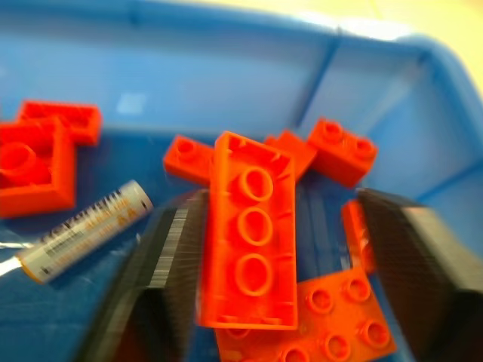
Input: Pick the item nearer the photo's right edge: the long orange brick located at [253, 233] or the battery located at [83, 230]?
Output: The long orange brick.
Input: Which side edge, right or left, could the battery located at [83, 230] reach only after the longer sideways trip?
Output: Right.
